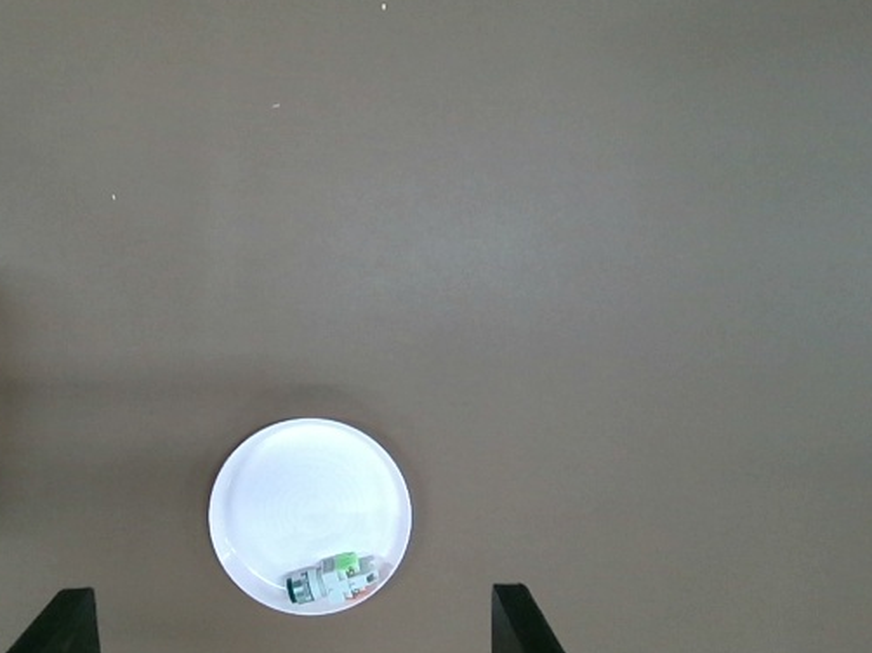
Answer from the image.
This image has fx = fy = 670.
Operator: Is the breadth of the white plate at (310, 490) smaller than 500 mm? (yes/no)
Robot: Yes
